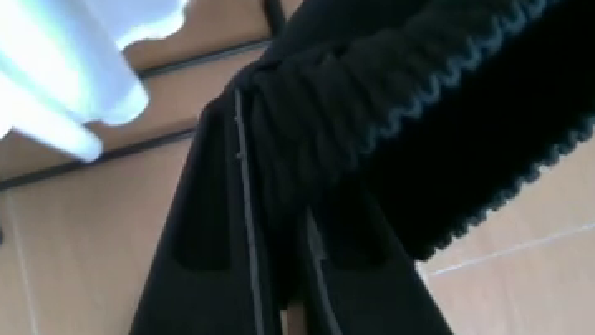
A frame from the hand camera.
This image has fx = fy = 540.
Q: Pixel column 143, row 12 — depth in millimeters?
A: approximately 815 mm
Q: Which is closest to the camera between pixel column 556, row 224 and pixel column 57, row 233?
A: pixel column 57, row 233
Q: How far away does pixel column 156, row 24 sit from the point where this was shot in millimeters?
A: approximately 880 mm
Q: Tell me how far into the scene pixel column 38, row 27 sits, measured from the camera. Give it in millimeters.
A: approximately 489 mm
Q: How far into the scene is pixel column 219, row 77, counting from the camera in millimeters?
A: approximately 1247 mm
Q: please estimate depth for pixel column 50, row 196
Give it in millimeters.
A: approximately 1143 mm
